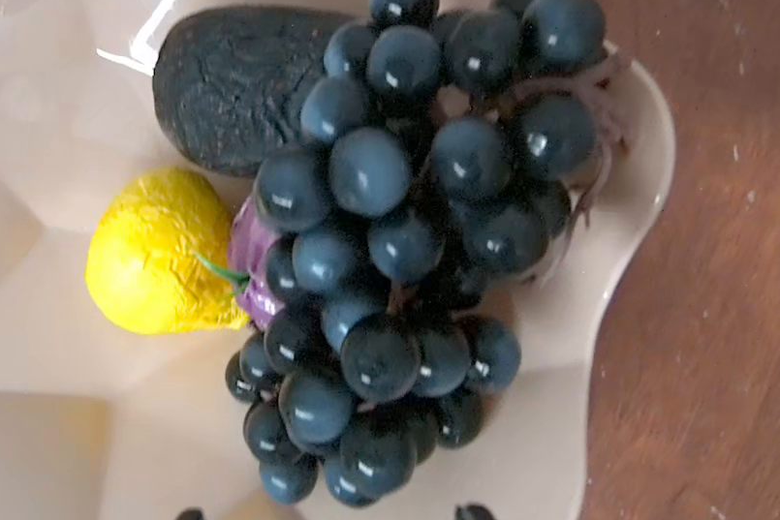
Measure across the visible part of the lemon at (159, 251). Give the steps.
Actual size ≈ 5.1 cm
Opposite edges: (146, 175), (173, 332)
Apparent size = √((173 - 146)² + (332 - 175)²) = 159 px
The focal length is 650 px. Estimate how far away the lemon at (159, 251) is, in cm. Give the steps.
Depth = focal length · actual size / apparent size = 650 · 5.1 / 159 = 20.8 cm
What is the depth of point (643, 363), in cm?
21.7
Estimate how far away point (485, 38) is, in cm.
14.7
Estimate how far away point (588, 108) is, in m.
0.143
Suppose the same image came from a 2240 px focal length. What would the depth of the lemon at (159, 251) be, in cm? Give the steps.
Depth = focal length · actual size / apparent size = 2240 · 5.1 / 159 = 71.8 cm
